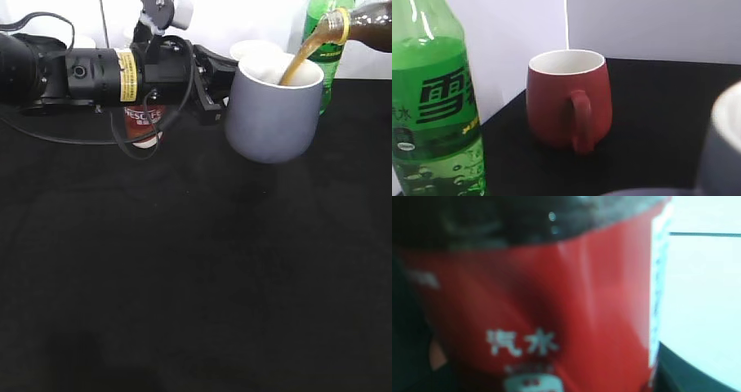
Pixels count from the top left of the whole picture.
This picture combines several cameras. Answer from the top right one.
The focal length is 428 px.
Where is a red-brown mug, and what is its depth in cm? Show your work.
Pixel: (570, 100)
Edge pixels: (526, 101), (612, 101)
Apparent size = 612 − 526 = 86 px
True size ≈ 8.9 cm
Depth = focal length × true size ÷ apparent size = 428 × 8.9 ÷ 86 = 44.3 cm
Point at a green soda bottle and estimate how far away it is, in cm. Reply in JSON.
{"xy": [427, 131], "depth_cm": 25.1}
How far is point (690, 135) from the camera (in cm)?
44.7
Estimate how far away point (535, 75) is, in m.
0.422
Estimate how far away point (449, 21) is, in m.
0.247
